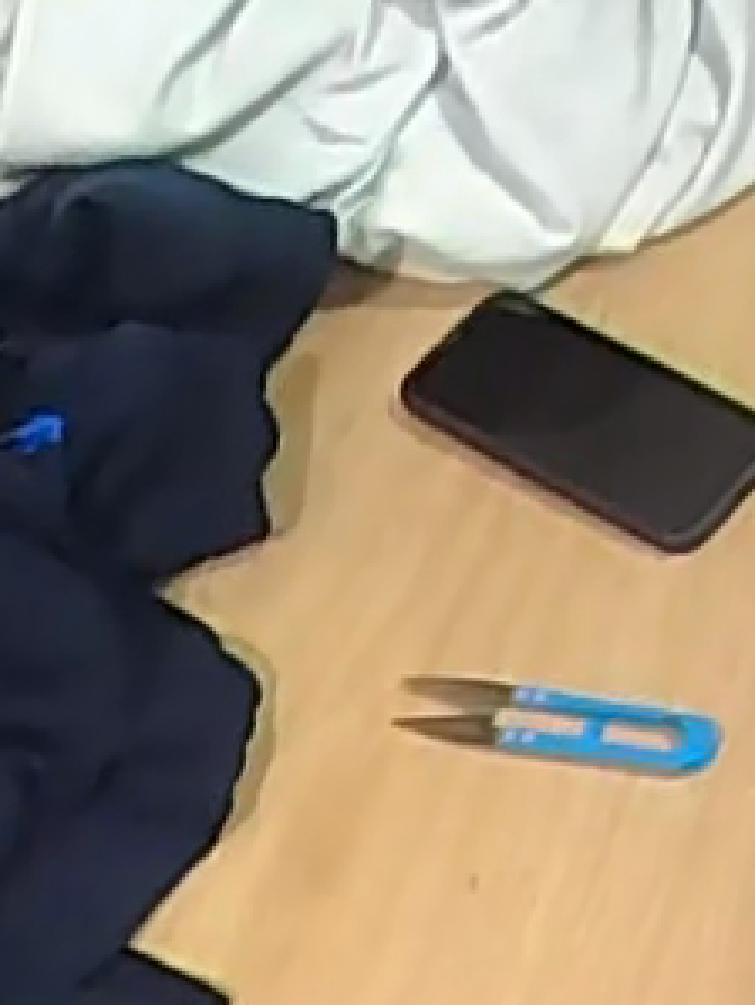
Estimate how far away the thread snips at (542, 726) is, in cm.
76.9
